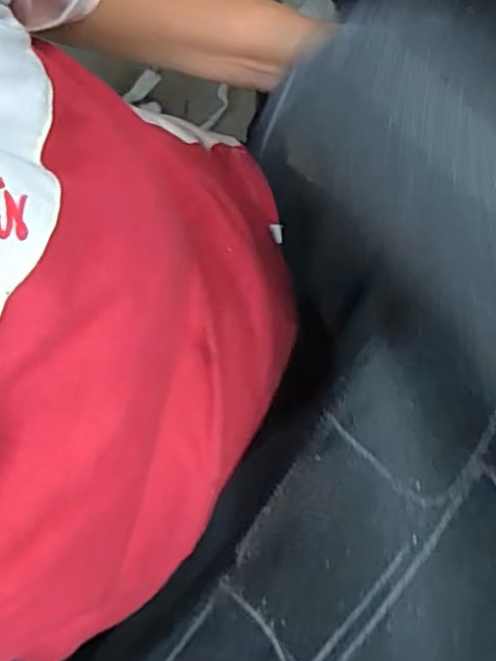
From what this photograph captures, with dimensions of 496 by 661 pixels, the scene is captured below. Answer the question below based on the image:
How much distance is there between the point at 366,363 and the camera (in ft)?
1.029

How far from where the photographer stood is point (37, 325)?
0.239 metres

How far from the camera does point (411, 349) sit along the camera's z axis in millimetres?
308

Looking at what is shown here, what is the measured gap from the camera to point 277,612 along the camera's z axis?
36.1 centimetres

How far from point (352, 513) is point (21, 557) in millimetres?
146

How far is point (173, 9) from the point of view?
1.151 feet

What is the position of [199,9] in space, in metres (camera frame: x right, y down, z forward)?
(-0.028, -0.186, 0.349)

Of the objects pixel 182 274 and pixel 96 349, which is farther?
pixel 182 274

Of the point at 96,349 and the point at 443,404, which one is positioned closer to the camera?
the point at 96,349

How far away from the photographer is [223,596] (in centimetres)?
38.4

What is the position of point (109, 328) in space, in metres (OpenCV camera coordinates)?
(-0.053, -0.003, 0.262)

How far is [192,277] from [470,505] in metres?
0.174

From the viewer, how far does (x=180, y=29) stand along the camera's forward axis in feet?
1.176

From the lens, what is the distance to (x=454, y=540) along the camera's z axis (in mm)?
317

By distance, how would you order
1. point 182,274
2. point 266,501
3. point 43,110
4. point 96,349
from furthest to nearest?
1. point 266,501
2. point 182,274
3. point 96,349
4. point 43,110

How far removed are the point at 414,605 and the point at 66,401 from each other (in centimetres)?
18.7

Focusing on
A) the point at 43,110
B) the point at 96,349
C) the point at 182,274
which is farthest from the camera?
the point at 182,274

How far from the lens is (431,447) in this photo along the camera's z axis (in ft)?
1.033

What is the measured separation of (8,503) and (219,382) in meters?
0.126

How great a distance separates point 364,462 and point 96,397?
130mm

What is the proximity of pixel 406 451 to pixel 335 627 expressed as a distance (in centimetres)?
9.2

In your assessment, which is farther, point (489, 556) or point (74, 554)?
point (489, 556)

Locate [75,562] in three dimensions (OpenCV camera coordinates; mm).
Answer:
(-66, 89, 288)
